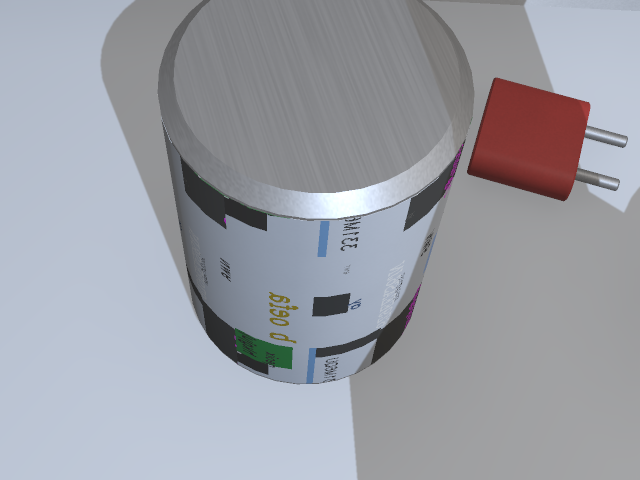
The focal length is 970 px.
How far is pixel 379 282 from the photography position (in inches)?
9.65

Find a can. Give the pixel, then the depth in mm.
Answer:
[311, 172], 209 mm

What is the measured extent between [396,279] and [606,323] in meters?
0.100

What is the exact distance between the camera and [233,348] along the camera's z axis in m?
0.290

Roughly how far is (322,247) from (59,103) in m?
0.168

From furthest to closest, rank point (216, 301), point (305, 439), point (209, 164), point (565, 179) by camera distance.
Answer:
point (565, 179), point (305, 439), point (216, 301), point (209, 164)

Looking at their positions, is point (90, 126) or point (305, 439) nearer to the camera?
point (305, 439)

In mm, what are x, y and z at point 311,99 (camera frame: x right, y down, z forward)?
(-2, -32, 219)

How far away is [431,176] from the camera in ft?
0.702

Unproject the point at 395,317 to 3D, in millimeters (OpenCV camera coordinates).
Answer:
(22, 22, 279)

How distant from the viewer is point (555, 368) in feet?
1.011

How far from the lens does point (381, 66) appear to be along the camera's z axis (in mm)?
224

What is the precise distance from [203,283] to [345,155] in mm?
74

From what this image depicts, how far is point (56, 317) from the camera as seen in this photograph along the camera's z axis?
0.309m

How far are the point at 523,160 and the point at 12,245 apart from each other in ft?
0.571

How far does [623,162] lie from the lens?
34.8 centimetres

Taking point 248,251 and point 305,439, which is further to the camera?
point 305,439

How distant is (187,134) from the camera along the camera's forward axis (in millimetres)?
214
